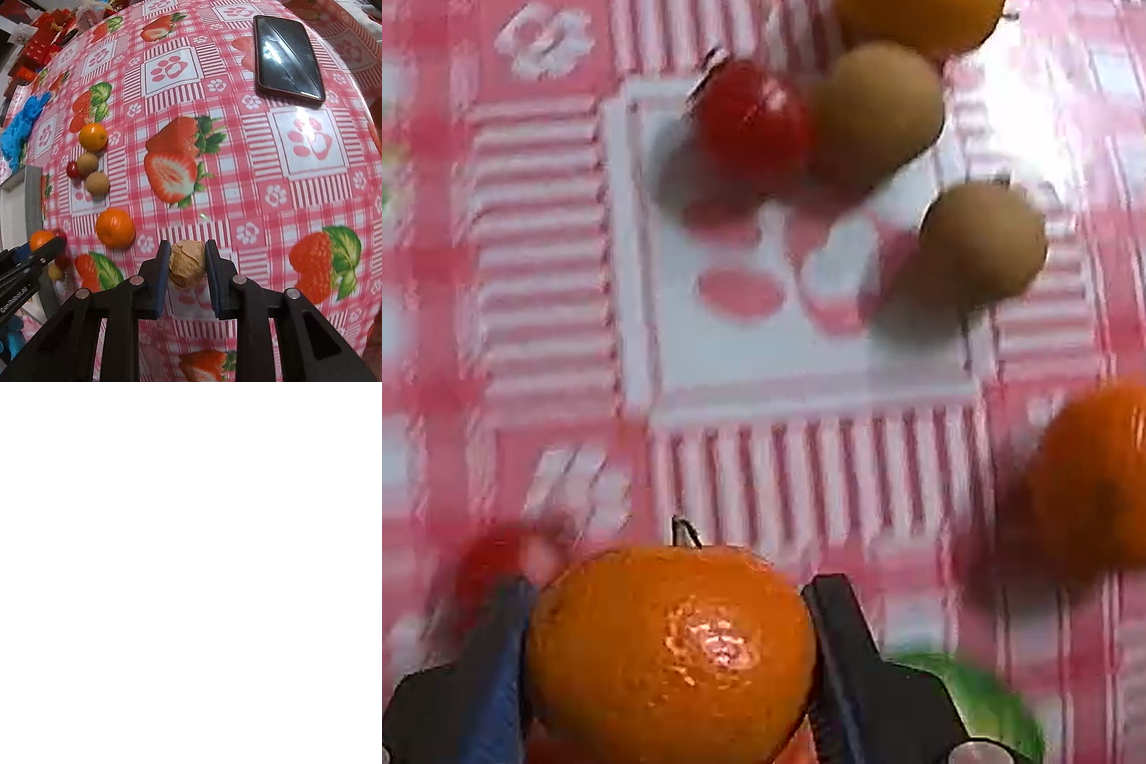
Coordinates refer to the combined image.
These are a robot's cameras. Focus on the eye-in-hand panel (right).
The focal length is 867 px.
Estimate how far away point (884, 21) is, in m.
0.16
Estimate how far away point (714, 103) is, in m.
0.15
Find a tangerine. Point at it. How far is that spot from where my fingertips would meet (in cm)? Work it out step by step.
Where the fingertips would meet: at (669, 601), depth ≈ 13.1 cm
Tangerine: at (669, 664), depth ≈ 9.2 cm
Forward = object depth - fingertip depth = 9.2 - 13.1 = -3.9 cm
Right of the fingertips ≈ 0.0 cm
Down from the fingertips ≈ -0.3 cm
Total distance = √(forward² + right² + down²) = √((-3.9)² + 0.0² + (-0.3)²) = 3.9 cm
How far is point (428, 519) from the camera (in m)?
0.16
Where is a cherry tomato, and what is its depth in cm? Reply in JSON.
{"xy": [750, 114], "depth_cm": 15.3}
